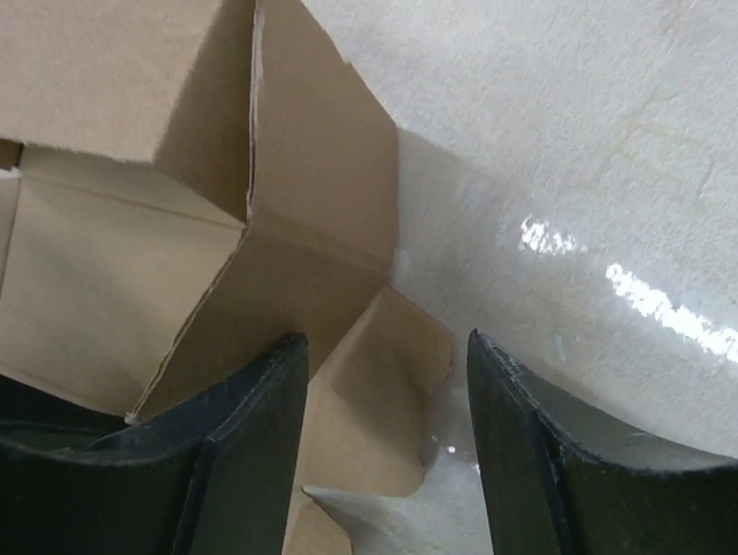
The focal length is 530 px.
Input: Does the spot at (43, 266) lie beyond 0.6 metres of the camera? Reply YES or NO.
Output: NO
